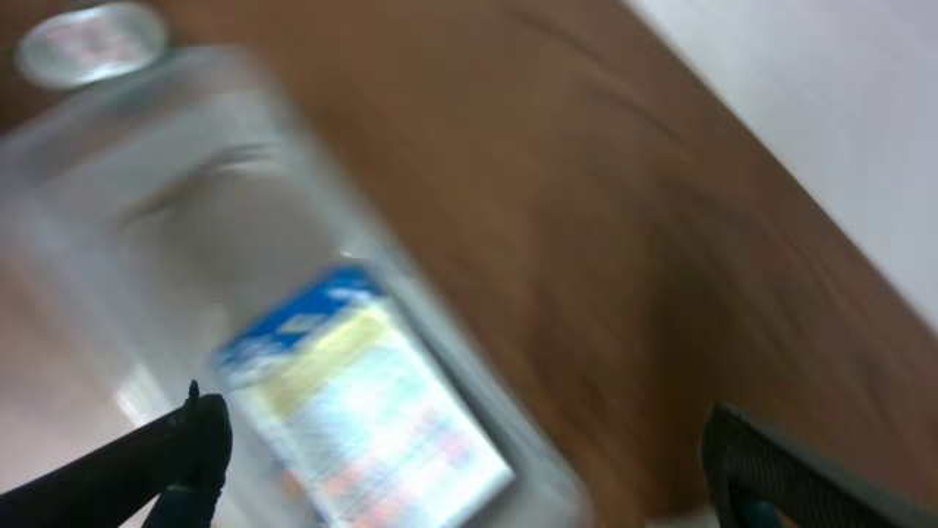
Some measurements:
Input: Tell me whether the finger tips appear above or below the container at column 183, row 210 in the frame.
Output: below
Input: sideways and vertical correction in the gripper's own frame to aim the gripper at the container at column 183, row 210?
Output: 19.5 centimetres left; 3.2 centimetres down
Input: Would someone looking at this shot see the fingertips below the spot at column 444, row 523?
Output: no
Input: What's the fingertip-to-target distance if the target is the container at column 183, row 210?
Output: about 30.9 centimetres
